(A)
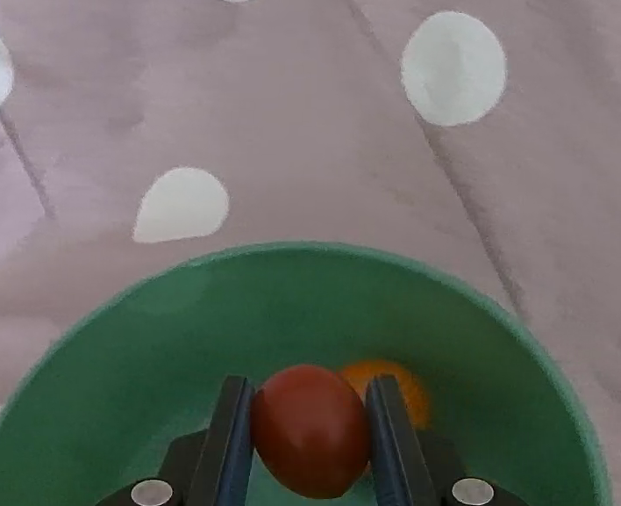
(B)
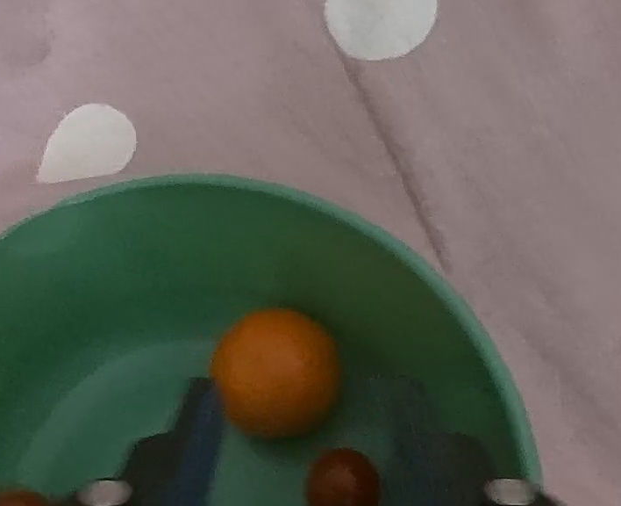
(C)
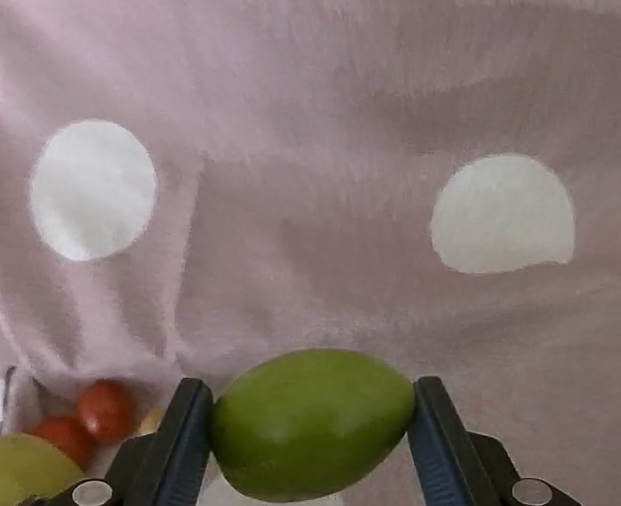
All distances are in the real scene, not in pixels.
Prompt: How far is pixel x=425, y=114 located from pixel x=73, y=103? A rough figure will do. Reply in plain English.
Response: They're about 169 mm apart.

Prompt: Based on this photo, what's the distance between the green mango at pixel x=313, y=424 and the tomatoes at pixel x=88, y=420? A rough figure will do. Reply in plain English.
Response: roughly 169 mm

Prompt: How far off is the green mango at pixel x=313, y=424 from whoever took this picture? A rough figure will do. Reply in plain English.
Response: I'd estimate 103 mm.

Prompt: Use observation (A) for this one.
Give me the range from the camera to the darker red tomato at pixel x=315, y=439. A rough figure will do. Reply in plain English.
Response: Roughly 106 mm.

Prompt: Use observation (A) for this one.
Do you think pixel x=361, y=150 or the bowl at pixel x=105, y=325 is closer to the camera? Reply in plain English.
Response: It's the bowl at pixel x=105, y=325.

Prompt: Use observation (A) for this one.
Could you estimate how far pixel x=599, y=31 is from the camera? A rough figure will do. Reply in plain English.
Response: It's about 255 mm away.

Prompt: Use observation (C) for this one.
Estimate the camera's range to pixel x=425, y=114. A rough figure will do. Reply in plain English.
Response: 222 mm or so.

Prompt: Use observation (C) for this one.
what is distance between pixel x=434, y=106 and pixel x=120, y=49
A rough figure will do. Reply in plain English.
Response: Approximately 143 mm.

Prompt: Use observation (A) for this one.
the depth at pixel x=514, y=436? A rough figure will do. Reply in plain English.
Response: Roughly 163 mm from the viewpoint.

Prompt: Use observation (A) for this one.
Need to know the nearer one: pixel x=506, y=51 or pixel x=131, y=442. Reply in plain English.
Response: Should be pixel x=131, y=442.

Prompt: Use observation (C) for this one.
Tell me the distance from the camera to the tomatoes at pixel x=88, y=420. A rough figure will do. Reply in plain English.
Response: Estimated at 229 mm.

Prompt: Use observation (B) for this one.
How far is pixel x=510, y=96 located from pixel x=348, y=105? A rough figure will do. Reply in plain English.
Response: roughly 87 mm

